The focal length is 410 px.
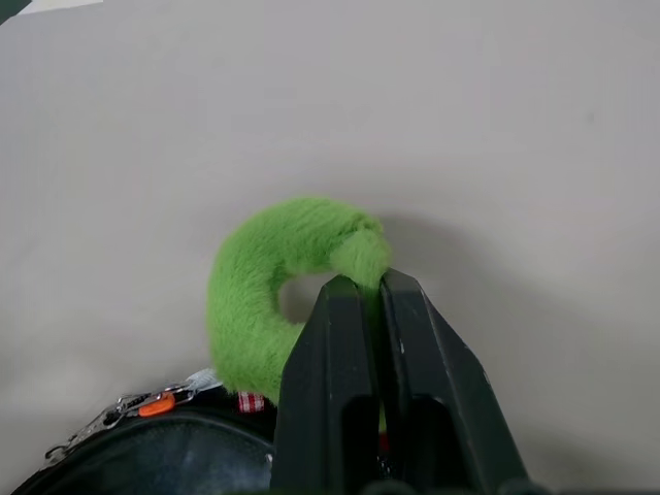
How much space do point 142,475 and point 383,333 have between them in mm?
92

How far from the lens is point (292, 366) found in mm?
66

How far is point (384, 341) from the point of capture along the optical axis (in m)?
0.074

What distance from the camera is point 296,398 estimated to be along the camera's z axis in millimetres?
62

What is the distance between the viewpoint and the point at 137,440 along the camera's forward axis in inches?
4.68

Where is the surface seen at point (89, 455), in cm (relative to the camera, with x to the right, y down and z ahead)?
(-7.6, 6.8, 12.8)

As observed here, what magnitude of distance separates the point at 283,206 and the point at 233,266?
20 mm

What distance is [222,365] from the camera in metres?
0.098

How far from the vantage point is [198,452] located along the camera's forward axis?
0.111 meters

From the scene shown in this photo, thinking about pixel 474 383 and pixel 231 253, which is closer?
pixel 474 383

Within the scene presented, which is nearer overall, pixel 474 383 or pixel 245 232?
pixel 474 383

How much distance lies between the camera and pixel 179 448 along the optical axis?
113mm

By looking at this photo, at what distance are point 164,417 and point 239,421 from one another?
0.078 ft

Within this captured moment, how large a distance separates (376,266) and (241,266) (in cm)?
3.5

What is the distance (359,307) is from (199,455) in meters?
0.072

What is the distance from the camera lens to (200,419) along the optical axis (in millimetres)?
112

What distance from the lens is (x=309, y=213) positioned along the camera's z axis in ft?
0.335

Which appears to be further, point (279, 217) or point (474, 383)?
point (279, 217)

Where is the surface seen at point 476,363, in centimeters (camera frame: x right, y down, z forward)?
(2.6, 2.0, 6.7)

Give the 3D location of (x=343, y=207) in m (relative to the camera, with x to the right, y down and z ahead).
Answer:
(0.005, -0.009, 0.103)
